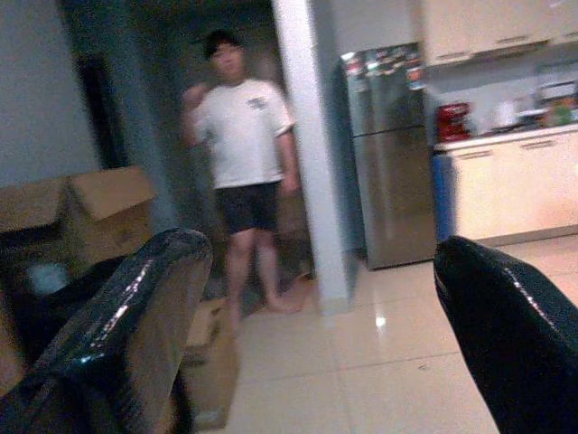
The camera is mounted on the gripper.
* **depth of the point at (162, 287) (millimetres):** 73
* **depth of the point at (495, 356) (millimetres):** 75
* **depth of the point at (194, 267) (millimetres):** 90
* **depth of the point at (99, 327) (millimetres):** 60
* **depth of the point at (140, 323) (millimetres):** 64
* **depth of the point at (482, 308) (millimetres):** 80
